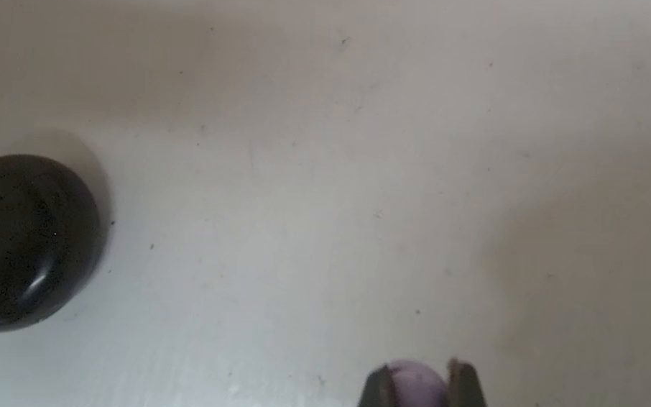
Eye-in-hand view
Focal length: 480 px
[request] What's the camera depth reading for pixel [479, 236]? Write numbers in words.
[reply] fourteen centimetres
[request] Range to pixel [415, 199]? Write numbers in words.
[reply] fifteen centimetres
[request] Camera-to-pixel [449, 235] range? Write numbers in words.
[reply] fifteen centimetres
[request] Looking at this photo, what's the depth of pixel [371, 226]? Write numbers in words.
[reply] fifteen centimetres
[request] Tell me the distance from the viewpoint to pixel [613, 80]. Write numbers in words.
[reply] thirteen centimetres
[request] the depth at pixel [282, 175]? Write numbers in words.
[reply] sixteen centimetres
[request] Pixel [479, 236] and pixel [613, 80]: distance? Write numbers in words.
[reply] six centimetres
